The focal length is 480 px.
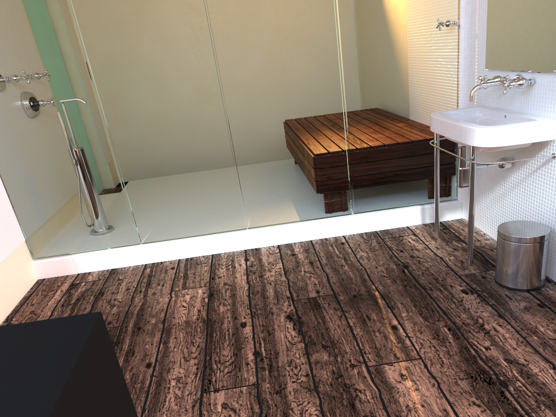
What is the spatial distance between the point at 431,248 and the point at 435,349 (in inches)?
38.1

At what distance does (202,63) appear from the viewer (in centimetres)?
266

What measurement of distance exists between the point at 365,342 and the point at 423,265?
0.76 m

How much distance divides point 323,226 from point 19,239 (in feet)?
6.07

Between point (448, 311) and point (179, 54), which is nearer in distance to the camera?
point (448, 311)

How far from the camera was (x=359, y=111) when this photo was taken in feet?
9.32

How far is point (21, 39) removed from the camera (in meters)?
2.53

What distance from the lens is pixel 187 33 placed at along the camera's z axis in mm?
2606

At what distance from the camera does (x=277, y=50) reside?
105 inches

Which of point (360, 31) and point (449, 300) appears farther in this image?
point (360, 31)

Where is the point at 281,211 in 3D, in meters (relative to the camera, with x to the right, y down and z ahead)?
(0.02, -0.10, 3.03)

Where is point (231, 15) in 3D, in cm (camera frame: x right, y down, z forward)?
(-25, -115, 260)

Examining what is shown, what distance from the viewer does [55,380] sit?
2.28ft

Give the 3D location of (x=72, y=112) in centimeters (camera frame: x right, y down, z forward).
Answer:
(-115, -64, 268)

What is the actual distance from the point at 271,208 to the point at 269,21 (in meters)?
1.08

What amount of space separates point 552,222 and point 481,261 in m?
0.44

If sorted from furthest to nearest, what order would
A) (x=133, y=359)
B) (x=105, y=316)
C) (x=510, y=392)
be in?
(x=105, y=316), (x=133, y=359), (x=510, y=392)

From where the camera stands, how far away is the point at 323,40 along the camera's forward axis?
268 centimetres

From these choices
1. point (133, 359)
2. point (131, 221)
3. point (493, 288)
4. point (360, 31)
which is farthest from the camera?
point (131, 221)

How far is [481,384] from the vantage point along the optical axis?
170 cm

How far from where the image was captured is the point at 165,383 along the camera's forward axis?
1921mm

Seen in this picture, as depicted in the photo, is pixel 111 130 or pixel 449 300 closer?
pixel 449 300

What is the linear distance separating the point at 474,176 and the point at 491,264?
21.6 inches
